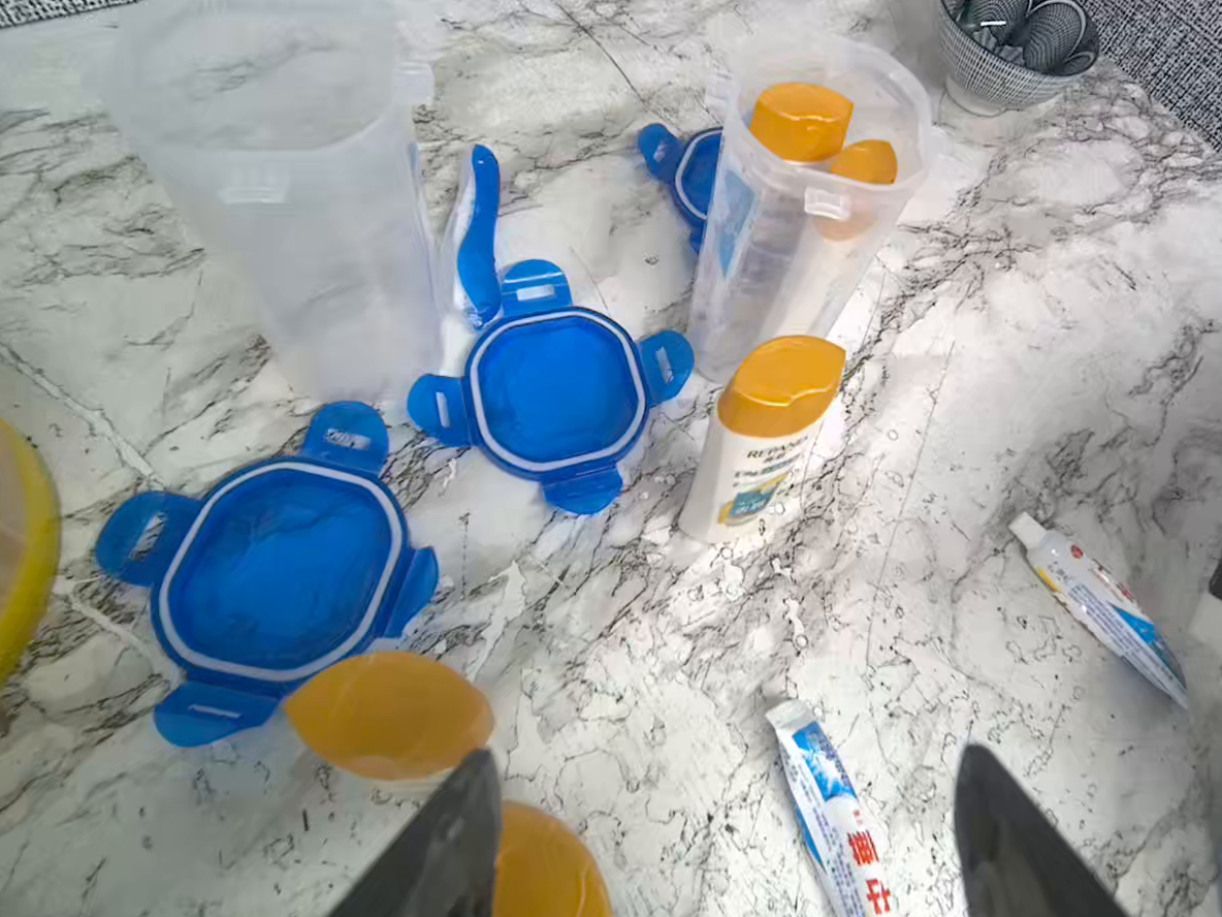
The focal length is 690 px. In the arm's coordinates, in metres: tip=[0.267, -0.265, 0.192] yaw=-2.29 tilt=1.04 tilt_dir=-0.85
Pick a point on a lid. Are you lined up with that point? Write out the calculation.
Lid: pixel (281, 574)
Spot straight below the gripper: (604, 820)
Error right in the picture ≈ -0.128 m
Error up in the picture ≈ 0.075 m
Picture right, in the arm's axes = (cos(yaw), sin(yaw)) = (cos(-2.29), sin(-2.29)) = (-0.659, -0.752)
Picture up, in the arm's axes = (-sin(yaw), cos(yaw)) = (0.752, -0.659)
Move = error right × picture right + error up × picture up = -0.128 × (-0.659, -0.752) + 0.075 × (0.752, -0.659) = (0.141, 0.047) m
Goal = tip + move = (0.267, -0.265) + (0.141, 0.047) = (0.408, -0.218) m
Length of the move = √(0.141² + 0.047²) = 0.149 m
Lined up (within 0.02 m)? 0.149 ≥ 0.02, so no
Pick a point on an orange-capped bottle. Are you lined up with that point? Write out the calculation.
Orange-capped bottle: pixel (802, 120)
Spot straight below the gripper: (604, 820)
Error right in the picture ≈ 0.049 m
Error up in the picture ≈ 0.213 m
Picture right, in the arm's axes = (cos(yaw), sin(yaw)) = (cos(-2.29), sin(-2.29)) = (-0.659, -0.752)
Picture up, in the arm's axes = (-sin(yaw), cos(yaw)) = (0.752, -0.659)
Move = error right × picture right + error up × picture up = 0.049 × (-0.659, -0.752) + 0.213 × (0.752, -0.659) = (0.128, -0.177) m
Goal = tip + move = (0.267, -0.265) + (0.128, -0.177) = (0.395, -0.442) m
Length of the move = √(0.128² + (-0.177)²) = 0.218 m
Lined up (within 0.02 m)? 0.218 ≥ 0.02, so no
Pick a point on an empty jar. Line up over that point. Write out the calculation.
Empty jar: pixel (281, 187)
Spot straight below the gripper: (604, 820)
Error right in the picture ≈ -0.111 m
Error up in the picture ≈ 0.138 m
Picture right, in the arm's axes = (cos(yaw), sin(yaw)) = (cos(-2.29), sin(-2.29)) = (-0.659, -0.752)
Picture up, in the arm's axes = (-sin(yaw), cos(yaw)) = (0.752, -0.659)
Move = error right × picture right + error up × picture up = -0.111 × (-0.659, -0.752) + 0.138 × (0.752, -0.659) = (0.177, -0.007) m
Goal = tip + move = (0.267, -0.265) + (0.177, -0.007) = (0.444, -0.272) m
Length of the move = √(0.177² + (-0.007)²) = 0.177 m
Lined up already (within 0.02 m)? 0.177 ≥ 0.02, so no
